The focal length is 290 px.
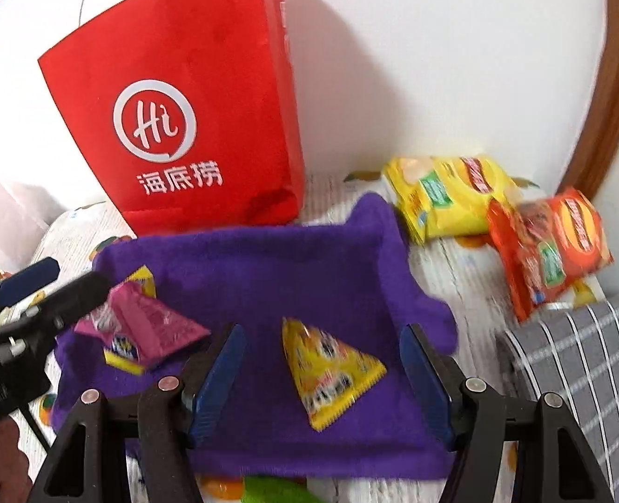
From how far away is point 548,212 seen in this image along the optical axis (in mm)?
215

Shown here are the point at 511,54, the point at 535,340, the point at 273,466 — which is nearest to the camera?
the point at 273,466

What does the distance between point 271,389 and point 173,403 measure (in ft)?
0.503

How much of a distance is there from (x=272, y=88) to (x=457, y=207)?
0.683 ft

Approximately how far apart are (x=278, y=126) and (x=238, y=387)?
0.213 meters

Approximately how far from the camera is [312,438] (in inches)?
6.92

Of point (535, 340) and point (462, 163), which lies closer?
point (535, 340)

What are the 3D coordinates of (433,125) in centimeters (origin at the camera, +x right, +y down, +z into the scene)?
(16.1, -16.6, 32.3)

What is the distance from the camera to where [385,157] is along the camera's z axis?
1.193 feet

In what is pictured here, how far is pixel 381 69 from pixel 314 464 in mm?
375

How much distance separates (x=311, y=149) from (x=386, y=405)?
30.8 cm

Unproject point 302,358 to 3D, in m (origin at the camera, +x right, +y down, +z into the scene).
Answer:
(-0.005, 0.068, 0.173)

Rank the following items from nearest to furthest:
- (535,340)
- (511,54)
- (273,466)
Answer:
(273,466) → (535,340) → (511,54)

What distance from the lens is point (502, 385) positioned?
0.596 feet

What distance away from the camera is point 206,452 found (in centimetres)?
15.1

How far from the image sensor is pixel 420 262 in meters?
0.275

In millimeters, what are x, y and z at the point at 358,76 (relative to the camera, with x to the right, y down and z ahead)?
(54, -202, 282)

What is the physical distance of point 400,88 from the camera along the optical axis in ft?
0.949

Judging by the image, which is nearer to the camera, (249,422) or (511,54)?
(249,422)

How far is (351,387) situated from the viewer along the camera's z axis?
18.5cm

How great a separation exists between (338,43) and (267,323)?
0.980 feet

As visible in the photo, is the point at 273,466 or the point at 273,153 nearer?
the point at 273,466

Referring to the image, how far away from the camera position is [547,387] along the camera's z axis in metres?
0.145
